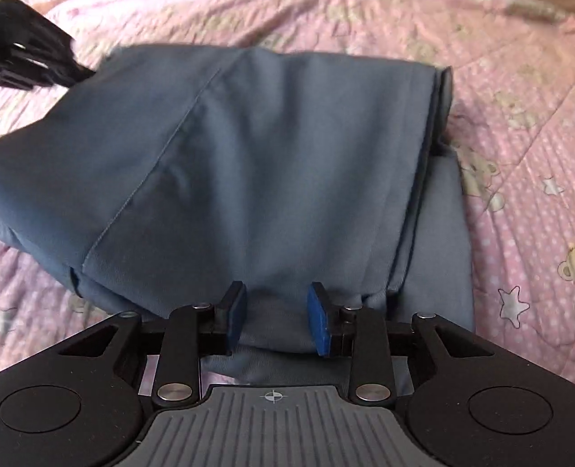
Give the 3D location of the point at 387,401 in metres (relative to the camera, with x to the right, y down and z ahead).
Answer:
(0.020, 0.032, 0.057)

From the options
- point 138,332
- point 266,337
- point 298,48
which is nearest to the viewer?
point 138,332

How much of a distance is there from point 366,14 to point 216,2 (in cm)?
22.4

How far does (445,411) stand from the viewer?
0.05 meters

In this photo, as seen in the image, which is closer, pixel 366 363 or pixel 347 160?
pixel 366 363

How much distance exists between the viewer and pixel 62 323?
0.16 m

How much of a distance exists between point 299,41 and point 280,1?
15.0cm

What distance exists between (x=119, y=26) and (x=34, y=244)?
0.43m

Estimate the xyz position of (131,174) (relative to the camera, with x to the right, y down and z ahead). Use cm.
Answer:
(-8.4, -3.3, 16.7)

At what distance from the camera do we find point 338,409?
55mm

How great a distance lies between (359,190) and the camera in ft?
0.53

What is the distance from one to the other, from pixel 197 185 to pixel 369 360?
0.13m

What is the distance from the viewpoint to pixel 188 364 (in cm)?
6.8

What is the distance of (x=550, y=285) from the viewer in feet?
0.56

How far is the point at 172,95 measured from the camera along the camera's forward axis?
201 mm

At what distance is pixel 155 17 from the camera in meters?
0.40

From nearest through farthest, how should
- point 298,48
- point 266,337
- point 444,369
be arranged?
point 444,369 < point 266,337 < point 298,48

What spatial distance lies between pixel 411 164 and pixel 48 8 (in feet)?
2.25

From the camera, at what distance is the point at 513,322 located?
0.16 meters

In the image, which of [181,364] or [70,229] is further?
[70,229]

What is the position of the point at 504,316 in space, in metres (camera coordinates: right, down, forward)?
(0.127, 0.048, 0.162)

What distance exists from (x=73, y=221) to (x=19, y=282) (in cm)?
8.9
